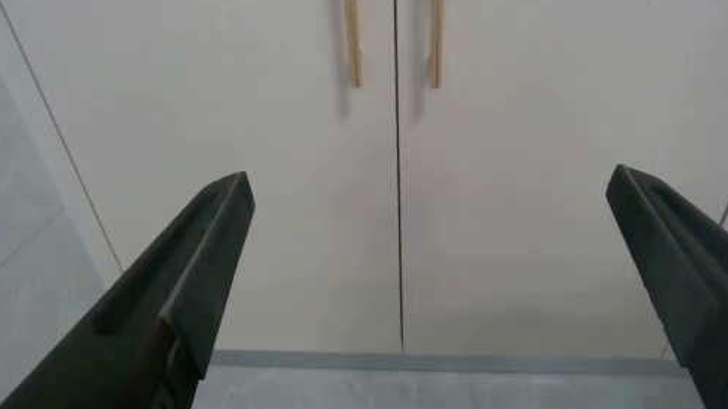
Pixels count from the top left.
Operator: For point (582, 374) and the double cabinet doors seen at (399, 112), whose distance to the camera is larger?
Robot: Point (582, 374).
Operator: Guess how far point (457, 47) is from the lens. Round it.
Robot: 0.46 m.
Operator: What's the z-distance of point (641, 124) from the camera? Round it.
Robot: 0.48 m.
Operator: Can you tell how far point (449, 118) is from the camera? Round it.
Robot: 0.50 m.
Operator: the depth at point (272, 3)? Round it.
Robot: 0.45 m.
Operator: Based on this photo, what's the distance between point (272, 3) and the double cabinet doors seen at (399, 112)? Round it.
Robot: 0.16 m.
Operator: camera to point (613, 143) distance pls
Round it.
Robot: 0.50 m.
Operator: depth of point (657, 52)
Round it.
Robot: 0.44 m.
